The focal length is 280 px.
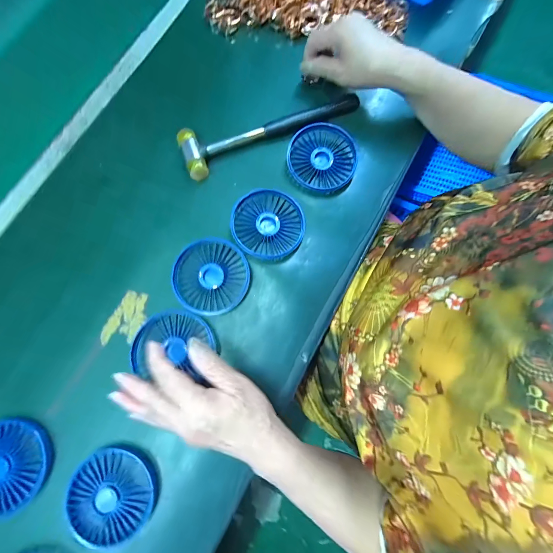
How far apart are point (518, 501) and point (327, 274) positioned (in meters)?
0.248

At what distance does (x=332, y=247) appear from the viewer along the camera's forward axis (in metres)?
0.358

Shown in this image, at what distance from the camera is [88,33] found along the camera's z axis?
1.805 ft

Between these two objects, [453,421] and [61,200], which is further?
[61,200]

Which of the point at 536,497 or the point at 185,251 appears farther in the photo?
the point at 185,251

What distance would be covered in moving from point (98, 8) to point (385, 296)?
0.731m

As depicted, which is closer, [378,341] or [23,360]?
[378,341]

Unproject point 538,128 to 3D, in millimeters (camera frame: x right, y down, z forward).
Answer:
(284, -161, 302)

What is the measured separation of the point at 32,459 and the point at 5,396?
0.241ft

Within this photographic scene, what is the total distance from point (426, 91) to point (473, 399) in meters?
0.331

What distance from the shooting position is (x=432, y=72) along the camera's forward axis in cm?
30.9

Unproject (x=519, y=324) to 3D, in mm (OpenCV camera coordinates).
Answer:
(138, 28, 158)

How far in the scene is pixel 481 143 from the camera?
35.4 cm

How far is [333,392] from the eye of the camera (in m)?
0.362

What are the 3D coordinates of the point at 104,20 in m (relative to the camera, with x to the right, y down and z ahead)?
(-0.334, -0.496, 0.539)

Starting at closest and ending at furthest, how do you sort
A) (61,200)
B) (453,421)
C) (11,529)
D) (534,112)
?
(453,421) → (11,529) → (534,112) → (61,200)

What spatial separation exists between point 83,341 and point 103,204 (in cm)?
17.7

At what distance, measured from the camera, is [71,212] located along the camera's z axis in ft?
1.199

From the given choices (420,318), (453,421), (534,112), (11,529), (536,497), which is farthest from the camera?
(534,112)

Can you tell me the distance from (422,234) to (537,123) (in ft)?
0.692

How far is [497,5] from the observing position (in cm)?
42.6

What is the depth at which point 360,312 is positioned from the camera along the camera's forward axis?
0.266 meters

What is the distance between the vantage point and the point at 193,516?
0.961ft
